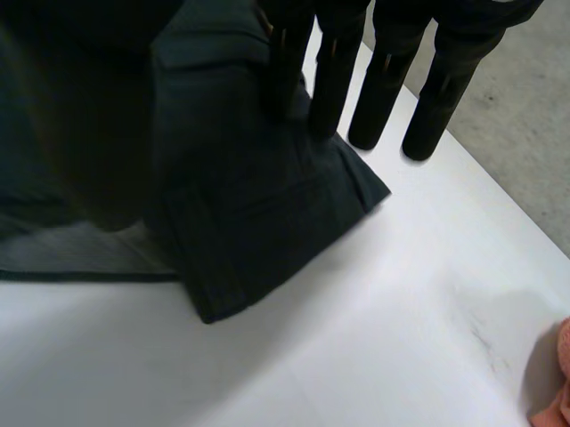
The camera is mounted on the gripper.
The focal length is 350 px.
Query: Please report the distance between the lens and point (325, 242).
Options: 15 centimeters | 7 centimeters | 21 centimeters | 10 centimeters
Result: 21 centimeters
Query: distance from camera to point (470, 317)?
Options: 53 centimeters | 26 centimeters | 37 centimeters | 18 centimeters
Result: 26 centimeters
Query: point (16, 201) further than 22 centimeters from cam
Options: Yes | No
Result: No
Query: I want to know how far point (492, 102) is from point (394, 195).
Options: 52 centimeters | 36 centimeters
Result: 36 centimeters
Query: Say the depth of point (18, 350).
Options: 20 centimeters | 11 centimeters
Result: 11 centimeters
Query: What is the Euclidean distance between point (18, 350) and point (470, 317)?
Options: 8 centimeters | 4 centimeters | 14 centimeters | 27 centimeters
Result: 27 centimeters
Query: How much is the distance from point (289, 355) to point (16, 201)?
Options: 13 centimeters | 4 centimeters | 7 centimeters
Result: 13 centimeters
